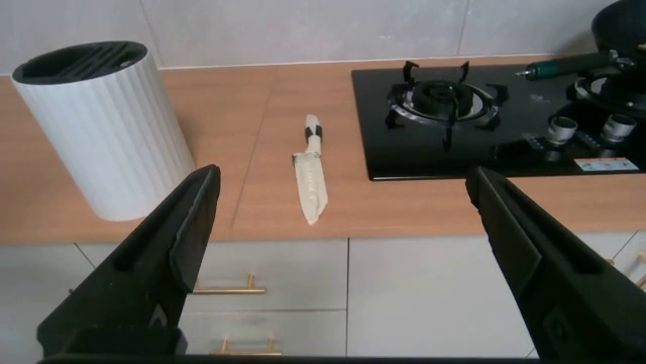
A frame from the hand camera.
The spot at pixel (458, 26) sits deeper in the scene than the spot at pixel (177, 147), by 0.346m.
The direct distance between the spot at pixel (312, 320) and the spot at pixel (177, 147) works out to 0.402m.
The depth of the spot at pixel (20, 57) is 0.858m.
